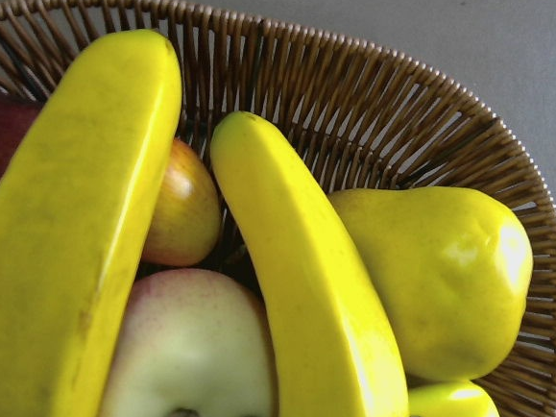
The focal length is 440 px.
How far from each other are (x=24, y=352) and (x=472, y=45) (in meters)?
0.239

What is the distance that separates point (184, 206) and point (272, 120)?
72mm

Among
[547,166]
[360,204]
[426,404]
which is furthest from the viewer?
[547,166]

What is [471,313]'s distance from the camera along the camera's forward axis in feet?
0.493

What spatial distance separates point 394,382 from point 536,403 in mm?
109

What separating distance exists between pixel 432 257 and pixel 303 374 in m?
0.062

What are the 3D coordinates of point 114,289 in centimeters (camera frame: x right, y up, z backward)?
(-4.4, -2.2, -12.1)

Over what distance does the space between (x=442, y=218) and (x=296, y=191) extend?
5.9 centimetres

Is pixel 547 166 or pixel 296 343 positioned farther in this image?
pixel 547 166

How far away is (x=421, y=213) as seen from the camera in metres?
0.167

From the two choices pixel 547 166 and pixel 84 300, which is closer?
pixel 84 300

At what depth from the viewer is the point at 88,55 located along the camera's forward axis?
0.448ft

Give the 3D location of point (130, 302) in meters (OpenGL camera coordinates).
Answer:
(-0.048, -0.030, -0.145)

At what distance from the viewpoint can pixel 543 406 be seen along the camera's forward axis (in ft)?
0.618

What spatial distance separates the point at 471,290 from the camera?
15.0 cm

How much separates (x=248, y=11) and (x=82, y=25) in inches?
3.18

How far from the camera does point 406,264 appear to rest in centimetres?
15.7

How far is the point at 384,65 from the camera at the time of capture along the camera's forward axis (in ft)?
0.609

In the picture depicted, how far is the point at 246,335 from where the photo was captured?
0.471 feet

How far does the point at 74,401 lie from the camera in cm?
11.1

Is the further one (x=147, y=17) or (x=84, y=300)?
(x=147, y=17)

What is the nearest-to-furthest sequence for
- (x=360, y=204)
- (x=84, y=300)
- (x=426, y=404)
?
(x=84, y=300) < (x=426, y=404) < (x=360, y=204)

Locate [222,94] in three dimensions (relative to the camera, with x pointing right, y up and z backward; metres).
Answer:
(-0.026, 0.053, -0.206)
